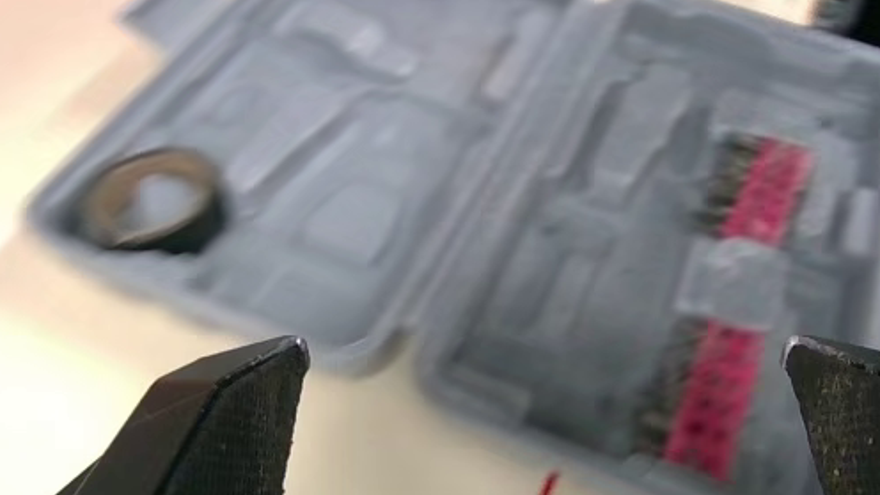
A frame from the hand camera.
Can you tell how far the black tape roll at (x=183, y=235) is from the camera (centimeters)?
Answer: around 21.1 cm
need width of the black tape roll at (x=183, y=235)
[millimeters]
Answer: around 44 mm
